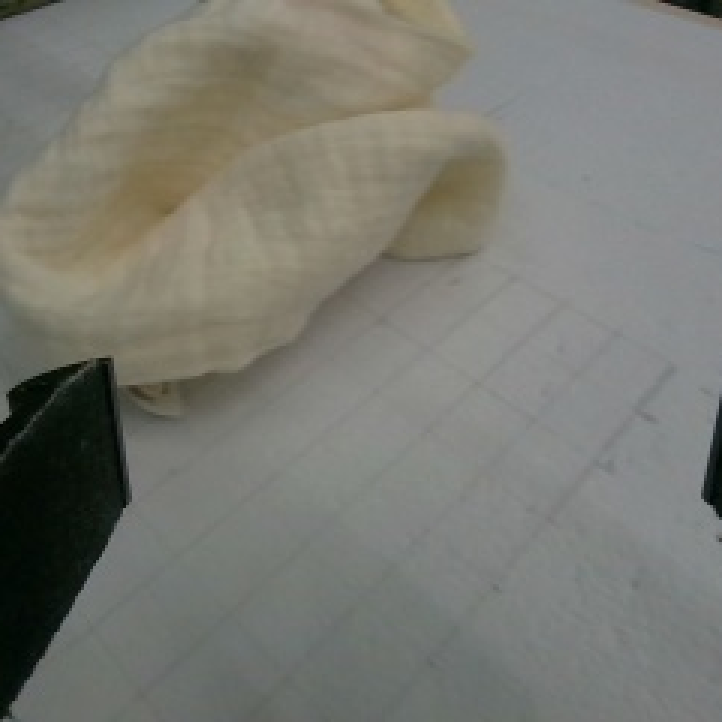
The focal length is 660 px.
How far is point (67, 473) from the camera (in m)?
0.080
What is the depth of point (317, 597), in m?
0.152
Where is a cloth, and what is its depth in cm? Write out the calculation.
Position in the image: (254, 163)
Endpoints: (5, 296), (461, 65)
Apparent size = √((461 - 5)² + (296 - 65)²) = 511 px
Physical size ≈ 14.4 cm
Distance = focal length · physical size / apparent size = 660 · 14.4 / 511 = 18.6 cm
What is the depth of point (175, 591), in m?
0.153
